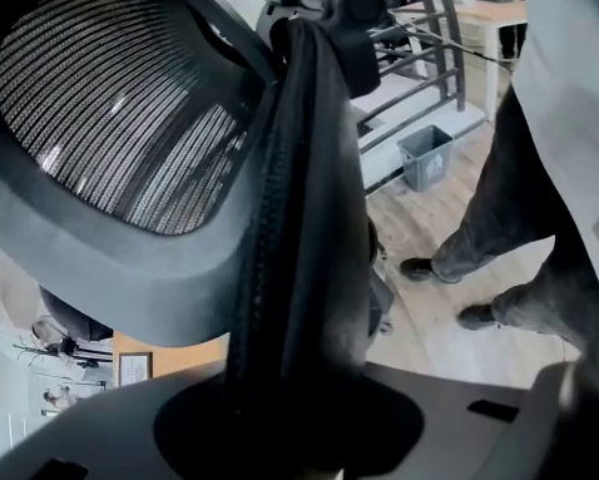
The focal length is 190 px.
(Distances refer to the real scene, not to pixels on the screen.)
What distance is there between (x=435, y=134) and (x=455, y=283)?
81.3 cm

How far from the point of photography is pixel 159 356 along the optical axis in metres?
0.439

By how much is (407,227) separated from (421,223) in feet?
0.264

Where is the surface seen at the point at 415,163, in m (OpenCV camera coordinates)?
(0.596, -0.406, 0.886)

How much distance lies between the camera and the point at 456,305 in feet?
2.379

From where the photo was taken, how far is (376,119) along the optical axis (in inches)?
39.34

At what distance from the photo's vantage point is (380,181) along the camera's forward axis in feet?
3.998

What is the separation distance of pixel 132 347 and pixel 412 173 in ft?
5.339

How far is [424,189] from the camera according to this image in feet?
3.401

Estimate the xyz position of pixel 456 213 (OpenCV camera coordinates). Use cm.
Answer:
(86.7, -16.9, 89.6)

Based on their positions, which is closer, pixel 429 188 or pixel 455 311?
pixel 455 311

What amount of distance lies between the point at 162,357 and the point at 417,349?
105.1cm

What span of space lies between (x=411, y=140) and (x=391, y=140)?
0.157 m

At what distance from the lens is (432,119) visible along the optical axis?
3.393ft

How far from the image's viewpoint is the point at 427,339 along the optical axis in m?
0.725

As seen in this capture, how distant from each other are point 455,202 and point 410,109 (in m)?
0.620

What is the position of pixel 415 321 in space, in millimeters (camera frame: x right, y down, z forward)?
(570, 378, 789)

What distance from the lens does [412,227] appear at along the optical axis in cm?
99.4

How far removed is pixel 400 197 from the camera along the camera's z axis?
110.3 centimetres
